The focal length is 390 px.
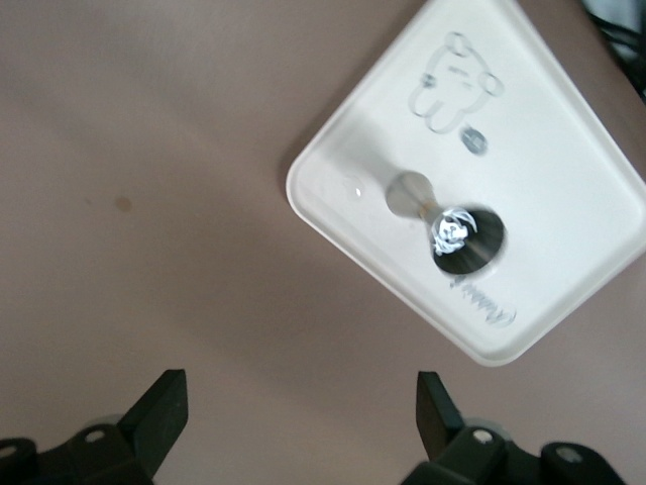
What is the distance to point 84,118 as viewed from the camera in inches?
11.23

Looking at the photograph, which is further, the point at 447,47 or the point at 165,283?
the point at 165,283

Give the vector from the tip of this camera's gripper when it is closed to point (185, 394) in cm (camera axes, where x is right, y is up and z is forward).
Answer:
(-4.5, 0.4, -1.2)

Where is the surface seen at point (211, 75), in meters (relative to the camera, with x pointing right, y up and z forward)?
(-0.084, 0.125, 0.284)

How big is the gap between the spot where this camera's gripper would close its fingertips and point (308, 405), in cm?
27.4

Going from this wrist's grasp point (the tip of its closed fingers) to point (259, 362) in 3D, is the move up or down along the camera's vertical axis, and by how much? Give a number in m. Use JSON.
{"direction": "down", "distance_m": 0.052}

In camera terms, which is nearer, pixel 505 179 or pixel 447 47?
pixel 447 47

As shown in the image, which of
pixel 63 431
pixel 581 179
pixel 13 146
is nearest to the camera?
pixel 13 146

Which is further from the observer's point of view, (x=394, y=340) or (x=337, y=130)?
(x=394, y=340)

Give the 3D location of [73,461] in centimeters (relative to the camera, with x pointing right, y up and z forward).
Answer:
(-6.3, -5.3, 9.6)

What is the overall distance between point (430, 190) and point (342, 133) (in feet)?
0.299

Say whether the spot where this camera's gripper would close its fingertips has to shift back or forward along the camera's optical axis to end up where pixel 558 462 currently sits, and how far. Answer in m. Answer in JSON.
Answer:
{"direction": "back", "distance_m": 0.071}

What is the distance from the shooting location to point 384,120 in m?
0.310

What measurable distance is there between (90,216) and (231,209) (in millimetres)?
113

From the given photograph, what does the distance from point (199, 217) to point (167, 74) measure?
0.361 ft

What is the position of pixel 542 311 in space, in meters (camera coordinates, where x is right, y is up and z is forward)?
(0.224, -0.067, 0.403)

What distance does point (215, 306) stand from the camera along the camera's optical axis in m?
0.358

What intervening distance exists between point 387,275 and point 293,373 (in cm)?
14.0

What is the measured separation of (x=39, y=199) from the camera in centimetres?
30.3

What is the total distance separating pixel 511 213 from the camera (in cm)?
35.5

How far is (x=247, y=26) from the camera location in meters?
0.275

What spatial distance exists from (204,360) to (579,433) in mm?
467

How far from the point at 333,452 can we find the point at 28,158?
0.412 meters

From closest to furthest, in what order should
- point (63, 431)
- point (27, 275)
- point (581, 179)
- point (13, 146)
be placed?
point (13, 146) < point (27, 275) < point (581, 179) < point (63, 431)

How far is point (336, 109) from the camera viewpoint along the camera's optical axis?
0.997 feet

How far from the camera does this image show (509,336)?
0.410 m

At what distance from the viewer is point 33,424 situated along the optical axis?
1.259 feet
